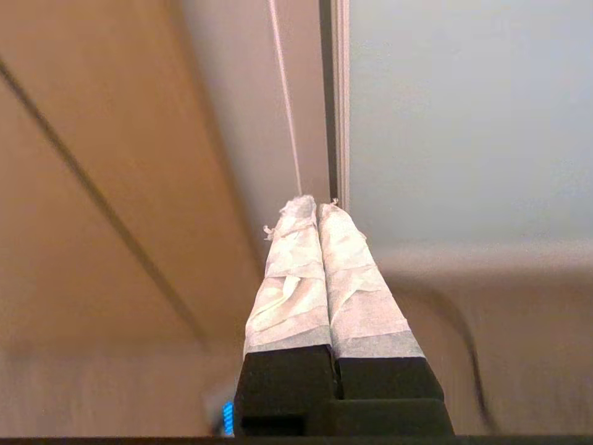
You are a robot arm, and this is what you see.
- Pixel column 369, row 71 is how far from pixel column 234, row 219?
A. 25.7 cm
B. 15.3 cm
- A.
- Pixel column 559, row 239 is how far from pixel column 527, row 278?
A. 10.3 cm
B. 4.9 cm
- A.
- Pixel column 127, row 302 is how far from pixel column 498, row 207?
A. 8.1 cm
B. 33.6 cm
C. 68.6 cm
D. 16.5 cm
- C.
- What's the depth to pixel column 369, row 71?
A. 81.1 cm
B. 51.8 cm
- B.
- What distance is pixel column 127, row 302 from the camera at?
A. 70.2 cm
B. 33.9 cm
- A.
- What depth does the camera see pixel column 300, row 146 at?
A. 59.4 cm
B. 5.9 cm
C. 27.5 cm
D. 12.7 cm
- A.
